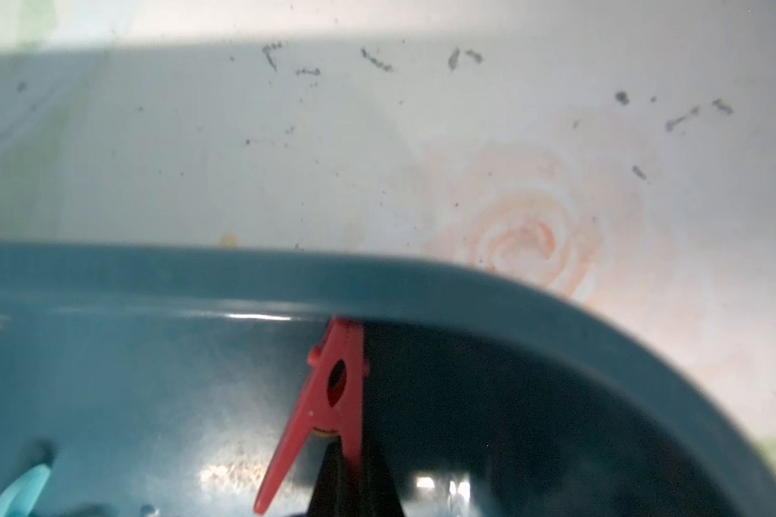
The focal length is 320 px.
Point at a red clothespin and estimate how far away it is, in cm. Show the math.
Pixel: (328, 409)
Endpoints: (292, 412), (362, 438)
Size in pixels = √((362 − 292)² + (438 − 412)²) = 75 px
Real size ≈ 2.2 cm
Distance from the camera = focal length × real size / size in pixels = 320 × 2.2 / 75 = 9.4 cm
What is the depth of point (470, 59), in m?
0.091
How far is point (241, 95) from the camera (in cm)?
9.7
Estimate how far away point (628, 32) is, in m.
0.088
